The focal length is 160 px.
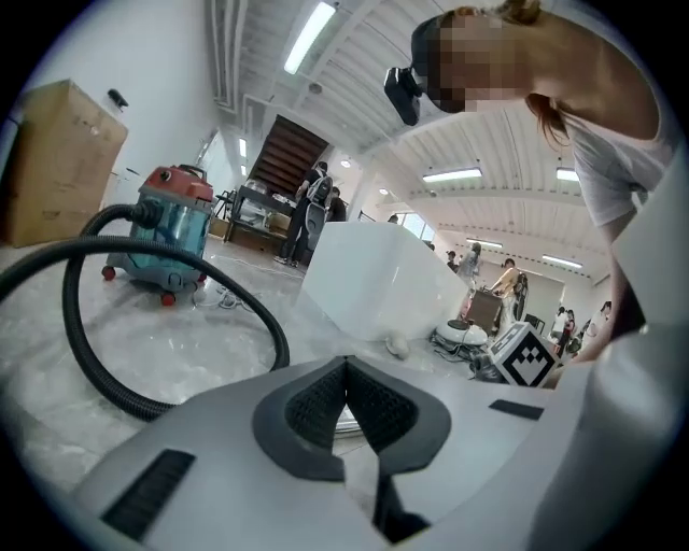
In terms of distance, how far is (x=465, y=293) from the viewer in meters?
1.437

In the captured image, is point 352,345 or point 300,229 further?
point 300,229

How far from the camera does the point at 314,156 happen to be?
3483 mm

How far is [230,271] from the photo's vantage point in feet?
3.146

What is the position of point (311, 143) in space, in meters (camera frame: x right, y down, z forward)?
(-0.759, -3.166, 3.209)

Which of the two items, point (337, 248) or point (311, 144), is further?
point (311, 144)

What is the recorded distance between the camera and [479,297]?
2.319 meters

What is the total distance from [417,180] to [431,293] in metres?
3.854

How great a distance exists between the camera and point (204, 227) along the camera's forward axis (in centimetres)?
49.0

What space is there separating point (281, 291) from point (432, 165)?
375.0 cm

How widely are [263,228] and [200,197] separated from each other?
2396 mm

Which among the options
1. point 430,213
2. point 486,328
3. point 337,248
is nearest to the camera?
point 337,248

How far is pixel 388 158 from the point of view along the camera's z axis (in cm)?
321.1

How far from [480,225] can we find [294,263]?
5204 mm

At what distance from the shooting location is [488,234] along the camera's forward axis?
3.981m

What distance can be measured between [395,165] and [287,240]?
313.0 cm

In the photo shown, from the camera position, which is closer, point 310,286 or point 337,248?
point 337,248

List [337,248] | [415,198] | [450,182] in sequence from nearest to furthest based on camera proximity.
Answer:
[337,248], [450,182], [415,198]

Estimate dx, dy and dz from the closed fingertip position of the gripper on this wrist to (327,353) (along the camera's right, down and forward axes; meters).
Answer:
(-0.064, 0.216, 0.429)

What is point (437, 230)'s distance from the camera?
5175 millimetres

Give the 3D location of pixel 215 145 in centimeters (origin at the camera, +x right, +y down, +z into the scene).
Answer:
(-325.4, -334.4, 283.1)

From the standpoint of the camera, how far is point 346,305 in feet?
2.702

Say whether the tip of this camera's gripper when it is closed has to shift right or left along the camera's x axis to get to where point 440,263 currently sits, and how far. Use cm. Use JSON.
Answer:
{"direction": "right", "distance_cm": 61.3}

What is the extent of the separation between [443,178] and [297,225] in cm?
286.1

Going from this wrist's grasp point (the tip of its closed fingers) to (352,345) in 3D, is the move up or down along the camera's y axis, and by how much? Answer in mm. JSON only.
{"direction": "down", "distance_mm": 243}

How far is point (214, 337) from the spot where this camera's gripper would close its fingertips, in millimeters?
461

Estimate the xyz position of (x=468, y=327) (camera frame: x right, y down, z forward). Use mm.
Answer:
(972, 397, 1058)
